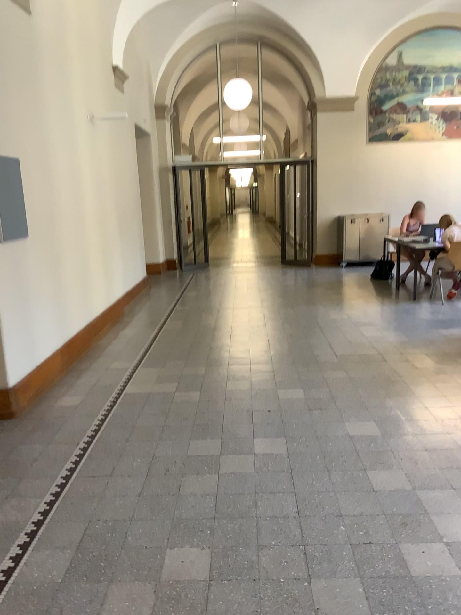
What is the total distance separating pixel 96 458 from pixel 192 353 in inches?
79.0

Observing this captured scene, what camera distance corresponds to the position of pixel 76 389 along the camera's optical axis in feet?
13.8

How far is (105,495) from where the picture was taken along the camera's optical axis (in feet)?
8.78

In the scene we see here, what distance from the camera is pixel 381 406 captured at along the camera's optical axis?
3613 mm

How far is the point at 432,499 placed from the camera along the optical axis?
251 cm

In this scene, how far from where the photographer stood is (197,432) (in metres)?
3.35

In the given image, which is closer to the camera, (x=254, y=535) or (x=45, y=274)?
(x=254, y=535)

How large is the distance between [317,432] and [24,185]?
281 centimetres

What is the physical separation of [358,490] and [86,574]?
1.36 meters

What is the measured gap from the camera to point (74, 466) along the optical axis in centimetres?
297

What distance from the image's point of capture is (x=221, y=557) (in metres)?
2.18

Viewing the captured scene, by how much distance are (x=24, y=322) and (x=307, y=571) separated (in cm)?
280

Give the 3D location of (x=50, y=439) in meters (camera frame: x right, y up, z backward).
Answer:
(-1.16, -0.90, -3.32)

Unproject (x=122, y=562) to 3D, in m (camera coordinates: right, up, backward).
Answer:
(-0.46, -1.11, -2.18)

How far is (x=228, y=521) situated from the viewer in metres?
2.40

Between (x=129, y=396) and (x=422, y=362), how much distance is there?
2.50m

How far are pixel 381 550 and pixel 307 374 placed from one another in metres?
2.18

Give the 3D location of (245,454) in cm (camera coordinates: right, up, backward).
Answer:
(9, -92, -305)

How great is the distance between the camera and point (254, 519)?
2414 mm
